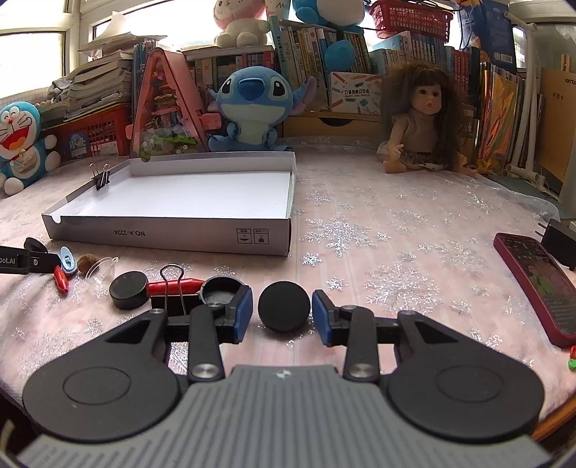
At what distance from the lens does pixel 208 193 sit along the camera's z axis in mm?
342

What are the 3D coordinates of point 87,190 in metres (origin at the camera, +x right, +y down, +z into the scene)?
(-0.289, -0.058, 0.312)

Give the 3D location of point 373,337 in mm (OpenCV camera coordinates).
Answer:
(26, 32, 73)

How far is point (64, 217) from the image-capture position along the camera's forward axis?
21.7 cm

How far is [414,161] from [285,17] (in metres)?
0.468

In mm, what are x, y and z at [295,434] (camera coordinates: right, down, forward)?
(2, 37, 38)

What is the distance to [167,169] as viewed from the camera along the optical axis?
16.61 inches

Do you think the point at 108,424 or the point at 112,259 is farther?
the point at 112,259

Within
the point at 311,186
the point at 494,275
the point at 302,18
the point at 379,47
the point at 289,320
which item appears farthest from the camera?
the point at 379,47

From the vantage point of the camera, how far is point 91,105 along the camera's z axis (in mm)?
485

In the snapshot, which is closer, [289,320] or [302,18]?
[289,320]

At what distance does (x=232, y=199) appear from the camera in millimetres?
324

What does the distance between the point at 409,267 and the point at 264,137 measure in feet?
1.191

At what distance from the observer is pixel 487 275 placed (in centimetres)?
19.2

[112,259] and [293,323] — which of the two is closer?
[293,323]

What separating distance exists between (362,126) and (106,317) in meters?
0.579

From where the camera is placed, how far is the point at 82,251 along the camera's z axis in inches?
8.76

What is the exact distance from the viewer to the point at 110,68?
45.0 cm

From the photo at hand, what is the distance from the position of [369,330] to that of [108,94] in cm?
70.6

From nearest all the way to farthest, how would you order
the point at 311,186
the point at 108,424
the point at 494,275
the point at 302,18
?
the point at 108,424 → the point at 494,275 → the point at 311,186 → the point at 302,18

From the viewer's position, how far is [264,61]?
51.5 centimetres

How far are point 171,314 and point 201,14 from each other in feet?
2.799

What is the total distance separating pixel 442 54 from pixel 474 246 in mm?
558
